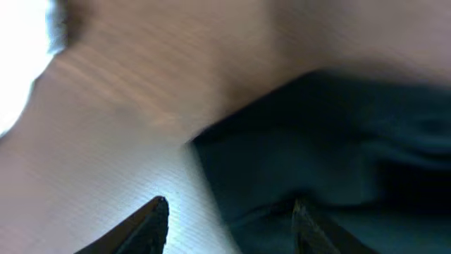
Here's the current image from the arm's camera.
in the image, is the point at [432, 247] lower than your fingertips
yes

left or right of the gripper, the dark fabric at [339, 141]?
right

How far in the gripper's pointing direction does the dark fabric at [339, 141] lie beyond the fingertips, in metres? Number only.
0.093

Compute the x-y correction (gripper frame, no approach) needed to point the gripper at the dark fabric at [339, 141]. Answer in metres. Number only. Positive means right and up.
[0.093, -0.021]

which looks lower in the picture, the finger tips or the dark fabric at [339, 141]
the finger tips

